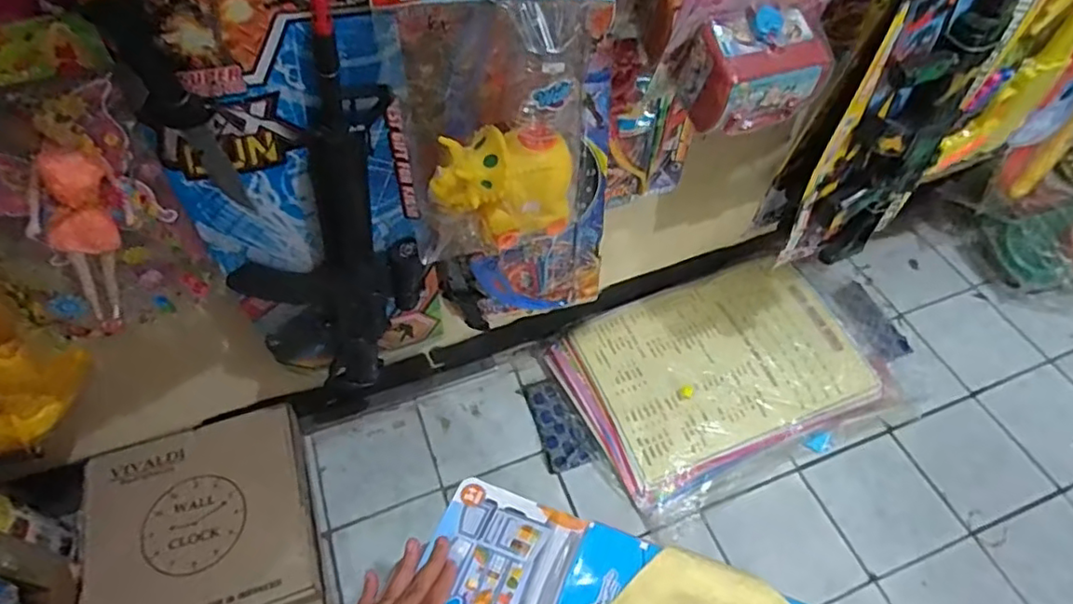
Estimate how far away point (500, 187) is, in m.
0.61
